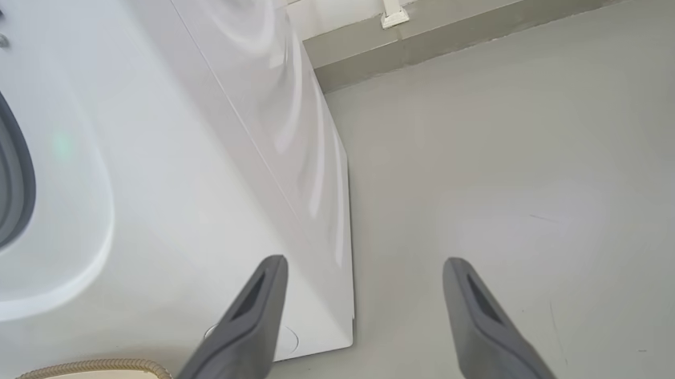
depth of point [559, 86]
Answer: That's 71.9 cm.
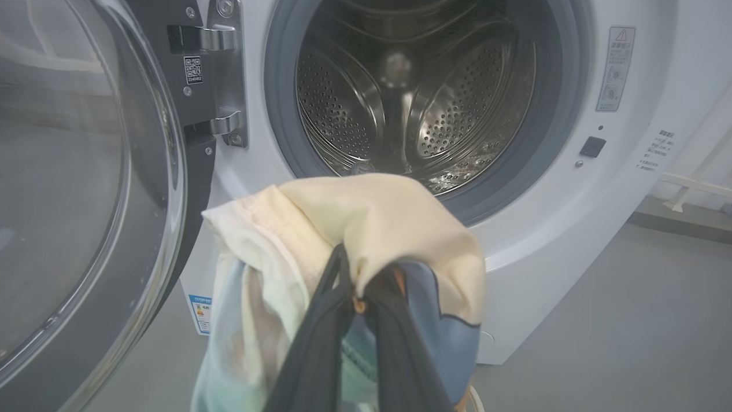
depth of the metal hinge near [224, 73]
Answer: That's 24.2 cm.
